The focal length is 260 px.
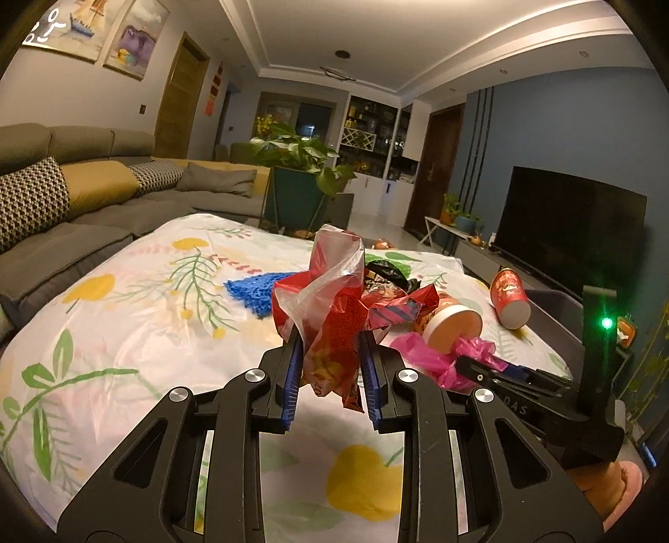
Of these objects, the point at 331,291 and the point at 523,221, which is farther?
the point at 523,221

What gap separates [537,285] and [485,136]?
2059 mm

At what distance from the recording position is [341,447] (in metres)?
0.144

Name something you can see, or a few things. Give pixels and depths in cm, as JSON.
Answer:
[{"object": "counter", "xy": [126, 326], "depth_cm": 16.9}, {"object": "blue cloth", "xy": [255, 293], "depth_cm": 27.5}]

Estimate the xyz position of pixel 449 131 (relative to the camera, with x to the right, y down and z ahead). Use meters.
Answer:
(1.833, -2.113, 3.263)

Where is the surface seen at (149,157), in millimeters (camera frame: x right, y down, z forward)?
(-1648, -991, 1707)

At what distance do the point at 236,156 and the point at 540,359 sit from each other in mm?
3094

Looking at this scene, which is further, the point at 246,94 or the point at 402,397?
the point at 246,94

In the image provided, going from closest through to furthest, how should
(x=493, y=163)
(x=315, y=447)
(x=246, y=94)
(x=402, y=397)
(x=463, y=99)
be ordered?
(x=402, y=397) < (x=315, y=447) < (x=493, y=163) < (x=463, y=99) < (x=246, y=94)

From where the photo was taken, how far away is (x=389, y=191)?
4649mm

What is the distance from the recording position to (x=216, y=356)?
18.6 cm

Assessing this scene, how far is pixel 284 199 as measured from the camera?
619 mm

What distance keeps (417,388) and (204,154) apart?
4303mm

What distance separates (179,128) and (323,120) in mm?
2876

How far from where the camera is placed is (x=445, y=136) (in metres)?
3.368

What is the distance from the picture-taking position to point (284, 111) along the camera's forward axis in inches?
167.99

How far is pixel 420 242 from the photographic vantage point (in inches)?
134.45

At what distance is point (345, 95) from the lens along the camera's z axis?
418.6 centimetres
